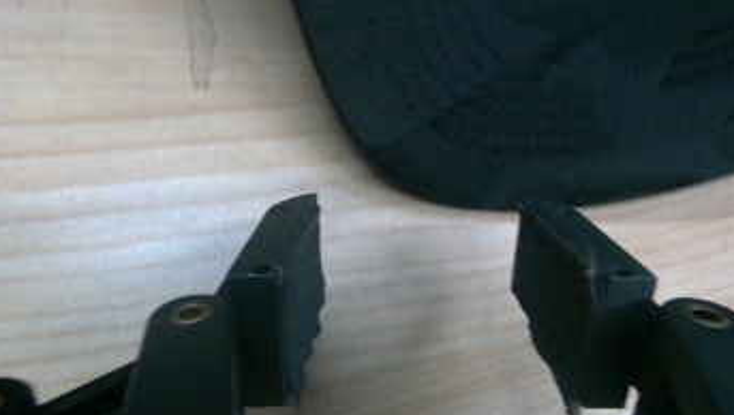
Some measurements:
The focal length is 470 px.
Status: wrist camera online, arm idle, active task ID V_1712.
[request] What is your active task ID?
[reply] V_1712
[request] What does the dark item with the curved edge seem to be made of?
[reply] It seems to be made of woven fabric.
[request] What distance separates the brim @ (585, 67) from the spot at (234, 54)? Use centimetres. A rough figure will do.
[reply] about 11 cm
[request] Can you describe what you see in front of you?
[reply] I see a pale surface with wood grain and a dark, textured item with a rounded edge lying on it. My two black gripper fingers reach in from the bottom of the view. There is also a thin, dark outline on the surface near the top left.
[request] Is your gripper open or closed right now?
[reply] My gripper is open.
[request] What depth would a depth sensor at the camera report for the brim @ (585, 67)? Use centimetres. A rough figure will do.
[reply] about 13 cm
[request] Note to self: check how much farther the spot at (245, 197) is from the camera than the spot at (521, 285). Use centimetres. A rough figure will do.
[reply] about 4 cm
